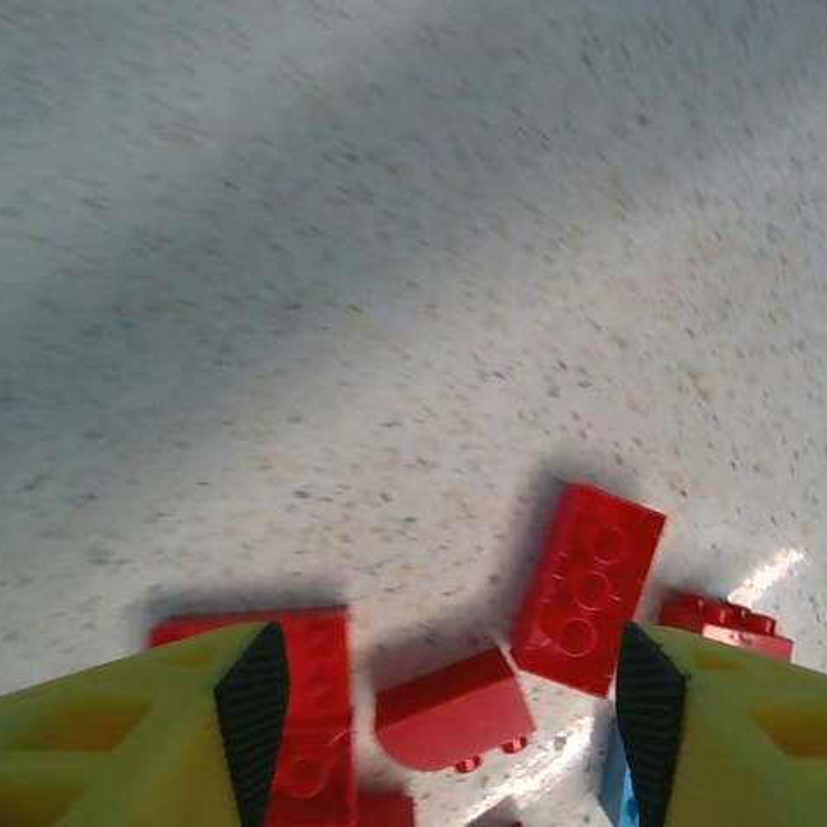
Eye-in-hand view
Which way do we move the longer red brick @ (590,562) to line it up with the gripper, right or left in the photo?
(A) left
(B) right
(A) left
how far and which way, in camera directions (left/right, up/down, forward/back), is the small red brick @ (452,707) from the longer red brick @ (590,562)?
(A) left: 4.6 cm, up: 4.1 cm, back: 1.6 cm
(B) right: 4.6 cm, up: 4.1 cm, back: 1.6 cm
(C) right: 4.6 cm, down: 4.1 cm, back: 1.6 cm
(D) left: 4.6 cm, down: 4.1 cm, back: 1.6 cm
(D) left: 4.6 cm, down: 4.1 cm, back: 1.6 cm
